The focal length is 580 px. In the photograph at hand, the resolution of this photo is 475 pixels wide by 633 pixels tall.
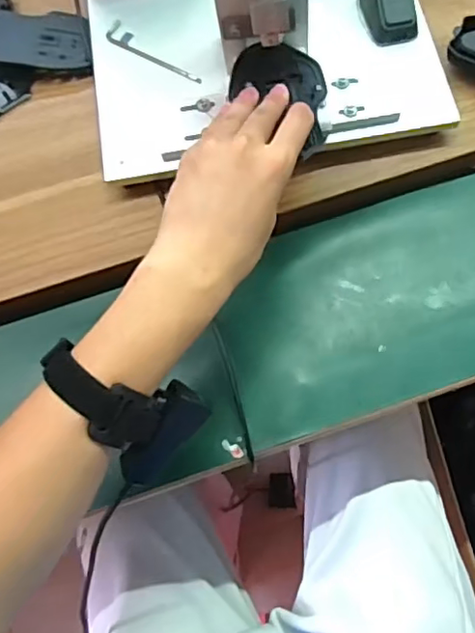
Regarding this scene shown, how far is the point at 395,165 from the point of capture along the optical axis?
49.5 centimetres

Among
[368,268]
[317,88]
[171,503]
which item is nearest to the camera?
[317,88]

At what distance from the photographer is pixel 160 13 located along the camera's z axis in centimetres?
54.7

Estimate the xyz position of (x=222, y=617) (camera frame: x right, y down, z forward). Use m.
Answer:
(-0.013, 0.303, 0.581)

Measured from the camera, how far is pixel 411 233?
0.496 m

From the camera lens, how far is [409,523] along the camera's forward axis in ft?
1.740

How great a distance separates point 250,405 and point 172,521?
208mm

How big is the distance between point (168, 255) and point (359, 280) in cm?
19.5

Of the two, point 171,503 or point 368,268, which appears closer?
point 368,268

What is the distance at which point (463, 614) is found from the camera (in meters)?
0.514

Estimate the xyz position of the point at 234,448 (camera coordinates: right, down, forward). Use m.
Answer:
(-0.001, 0.104, 0.458)

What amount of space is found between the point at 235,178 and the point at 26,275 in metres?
0.226

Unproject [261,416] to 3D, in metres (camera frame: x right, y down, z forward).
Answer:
(0.021, 0.080, 0.462)

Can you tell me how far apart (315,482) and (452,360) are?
0.206 metres

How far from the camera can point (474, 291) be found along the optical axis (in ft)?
1.533

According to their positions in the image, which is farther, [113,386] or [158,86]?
[158,86]

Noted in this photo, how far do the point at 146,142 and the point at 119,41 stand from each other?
11.1 centimetres

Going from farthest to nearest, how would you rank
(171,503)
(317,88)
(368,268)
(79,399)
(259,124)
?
(171,503) > (368,268) > (317,88) > (259,124) > (79,399)

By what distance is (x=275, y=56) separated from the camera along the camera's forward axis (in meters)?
0.457

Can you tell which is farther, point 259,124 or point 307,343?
point 307,343

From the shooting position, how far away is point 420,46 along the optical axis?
503 millimetres

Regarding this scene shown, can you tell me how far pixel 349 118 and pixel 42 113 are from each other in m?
0.278

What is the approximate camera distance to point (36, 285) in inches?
19.87
